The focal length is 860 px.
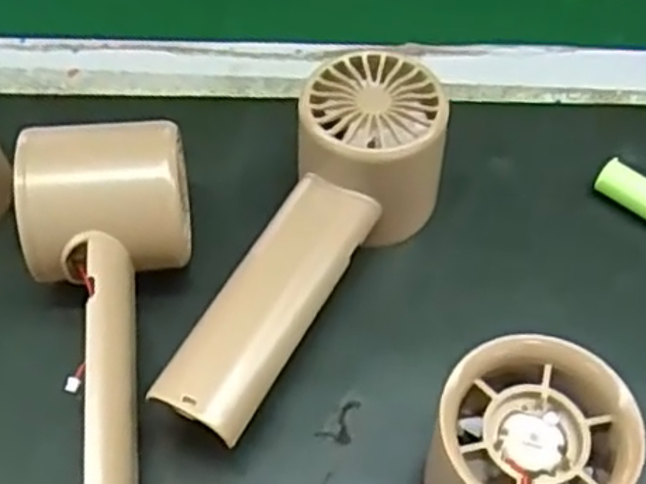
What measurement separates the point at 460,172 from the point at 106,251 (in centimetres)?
15.3

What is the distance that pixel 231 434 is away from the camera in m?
0.272

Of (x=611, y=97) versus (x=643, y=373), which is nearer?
(x=643, y=373)

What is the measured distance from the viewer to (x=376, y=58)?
331 millimetres

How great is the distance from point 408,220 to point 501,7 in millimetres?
366

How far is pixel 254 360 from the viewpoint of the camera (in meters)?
0.283

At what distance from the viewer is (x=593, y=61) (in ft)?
1.334

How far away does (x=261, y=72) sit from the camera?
0.404 m

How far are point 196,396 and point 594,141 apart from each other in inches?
8.27

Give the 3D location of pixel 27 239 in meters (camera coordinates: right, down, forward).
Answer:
(-0.102, -0.001, 0.296)

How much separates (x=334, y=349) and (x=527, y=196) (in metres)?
0.107

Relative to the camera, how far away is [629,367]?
31.8 cm

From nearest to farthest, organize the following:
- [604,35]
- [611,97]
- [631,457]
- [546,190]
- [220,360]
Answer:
[631,457], [220,360], [546,190], [611,97], [604,35]

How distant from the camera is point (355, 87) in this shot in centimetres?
31.9

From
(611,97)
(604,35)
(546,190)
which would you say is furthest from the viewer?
(604,35)

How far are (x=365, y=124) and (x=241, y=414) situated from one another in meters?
0.112

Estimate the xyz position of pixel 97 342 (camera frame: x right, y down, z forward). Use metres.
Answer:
(-0.073, 0.033, 0.280)

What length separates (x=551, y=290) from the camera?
1.112 feet

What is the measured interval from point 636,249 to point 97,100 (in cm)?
24.3

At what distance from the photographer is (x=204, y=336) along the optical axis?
0.940 ft

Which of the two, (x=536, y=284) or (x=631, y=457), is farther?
(x=536, y=284)

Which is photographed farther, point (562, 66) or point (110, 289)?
point (562, 66)

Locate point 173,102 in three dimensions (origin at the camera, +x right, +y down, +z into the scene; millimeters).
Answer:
(-68, -64, 392)
